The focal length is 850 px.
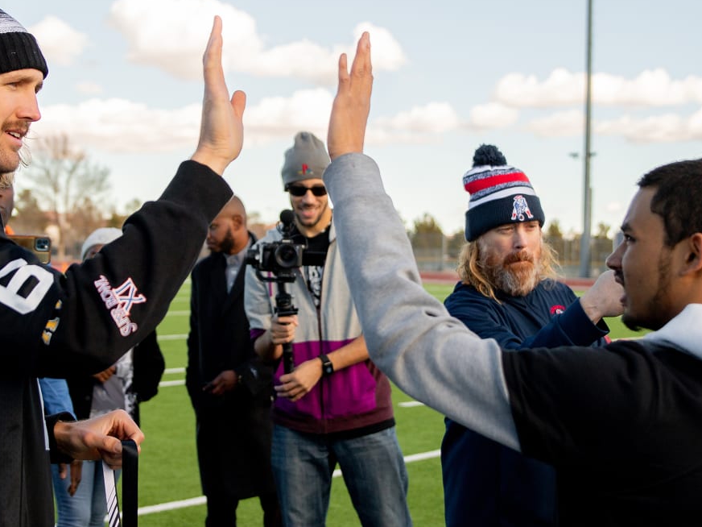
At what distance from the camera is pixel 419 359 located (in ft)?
5.09

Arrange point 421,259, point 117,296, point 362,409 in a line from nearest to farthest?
point 117,296, point 362,409, point 421,259

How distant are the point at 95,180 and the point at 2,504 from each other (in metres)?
67.4

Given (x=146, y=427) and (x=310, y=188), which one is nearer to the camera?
(x=310, y=188)

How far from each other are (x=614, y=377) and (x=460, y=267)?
79.5 inches

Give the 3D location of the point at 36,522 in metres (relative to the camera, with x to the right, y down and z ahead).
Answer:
(-0.65, 0.54, 1.73)

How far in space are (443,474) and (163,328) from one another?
15.8 metres

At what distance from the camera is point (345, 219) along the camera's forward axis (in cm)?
167

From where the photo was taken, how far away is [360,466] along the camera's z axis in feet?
14.1

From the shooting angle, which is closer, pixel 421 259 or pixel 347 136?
pixel 347 136

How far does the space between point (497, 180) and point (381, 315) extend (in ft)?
6.82

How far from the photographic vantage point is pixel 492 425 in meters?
1.53

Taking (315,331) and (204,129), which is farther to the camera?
(315,331)

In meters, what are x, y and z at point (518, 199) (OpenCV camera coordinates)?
(0.68, -0.26, 3.49)

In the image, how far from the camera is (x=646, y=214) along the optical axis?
5.64 ft

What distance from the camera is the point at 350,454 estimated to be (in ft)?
14.2

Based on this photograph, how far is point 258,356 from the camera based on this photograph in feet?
16.2

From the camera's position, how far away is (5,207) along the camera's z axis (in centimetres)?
457

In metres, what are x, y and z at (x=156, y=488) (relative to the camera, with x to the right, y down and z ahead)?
(-1.52, 1.77, 6.56)

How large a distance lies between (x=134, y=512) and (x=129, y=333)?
459 mm

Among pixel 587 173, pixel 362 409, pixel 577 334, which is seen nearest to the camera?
pixel 577 334

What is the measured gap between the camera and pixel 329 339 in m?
4.55

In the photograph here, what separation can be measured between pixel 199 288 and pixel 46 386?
202 centimetres
